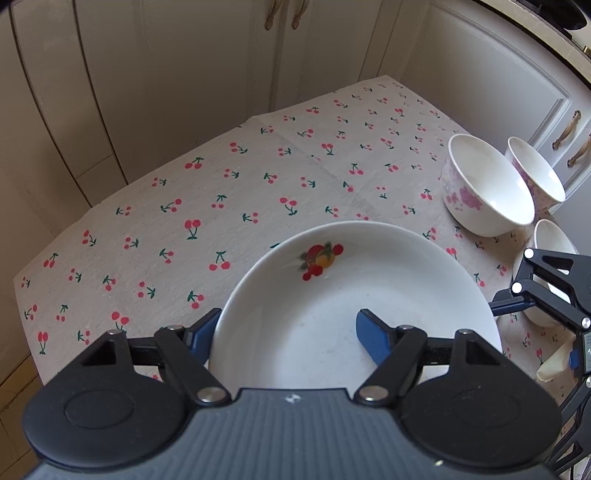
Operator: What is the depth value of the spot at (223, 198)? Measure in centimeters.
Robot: 21.1 centimeters
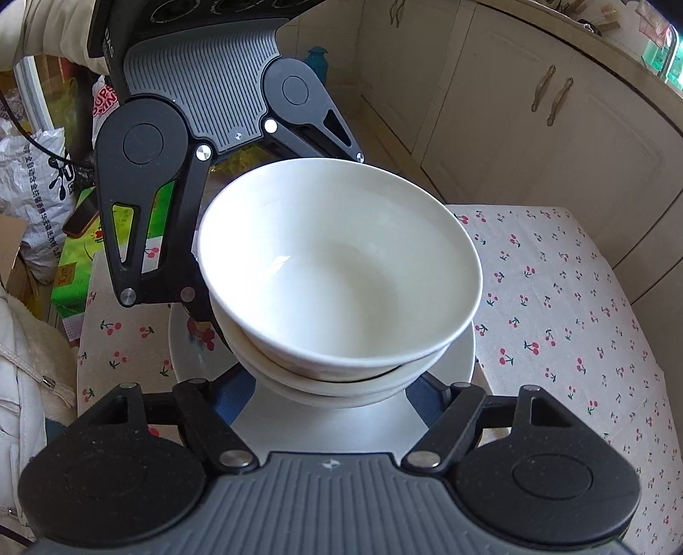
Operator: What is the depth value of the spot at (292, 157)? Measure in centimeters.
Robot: 15.7 centimeters
